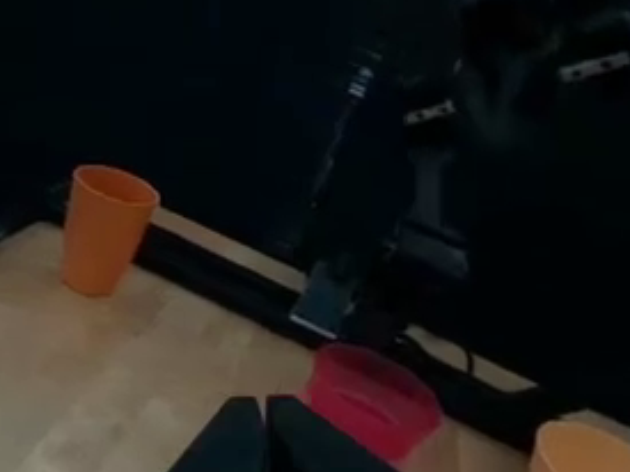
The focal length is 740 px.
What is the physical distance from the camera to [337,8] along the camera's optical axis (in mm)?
1097

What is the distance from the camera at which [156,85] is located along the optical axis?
3.789 feet

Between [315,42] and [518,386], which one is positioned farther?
[315,42]

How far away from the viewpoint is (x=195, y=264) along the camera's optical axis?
31.55 inches

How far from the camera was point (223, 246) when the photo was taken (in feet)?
3.004

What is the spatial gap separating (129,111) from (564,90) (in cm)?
74.8

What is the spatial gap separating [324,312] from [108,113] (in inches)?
22.84

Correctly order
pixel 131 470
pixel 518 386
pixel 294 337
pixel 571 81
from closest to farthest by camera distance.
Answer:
pixel 131 470 < pixel 571 81 < pixel 294 337 < pixel 518 386

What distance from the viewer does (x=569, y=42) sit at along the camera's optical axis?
0.606 m

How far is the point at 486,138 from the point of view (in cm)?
59.2

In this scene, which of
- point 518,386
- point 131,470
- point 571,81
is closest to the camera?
point 131,470

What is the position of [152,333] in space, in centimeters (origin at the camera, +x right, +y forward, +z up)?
(-15.0, 66.6, -9.0)

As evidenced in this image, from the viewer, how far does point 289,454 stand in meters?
0.083

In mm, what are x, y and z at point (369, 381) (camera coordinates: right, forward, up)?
(47, 674, -131)

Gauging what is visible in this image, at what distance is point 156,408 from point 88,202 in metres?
0.196

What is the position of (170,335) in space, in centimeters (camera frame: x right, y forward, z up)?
(-13.5, 67.6, -9.3)

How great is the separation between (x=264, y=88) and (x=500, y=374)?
1.751ft

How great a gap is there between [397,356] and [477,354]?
9.22 inches

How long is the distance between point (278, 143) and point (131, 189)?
487mm

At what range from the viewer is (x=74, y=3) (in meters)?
1.140

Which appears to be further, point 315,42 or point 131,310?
point 315,42

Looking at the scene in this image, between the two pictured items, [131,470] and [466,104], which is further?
[466,104]

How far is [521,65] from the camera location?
0.607m
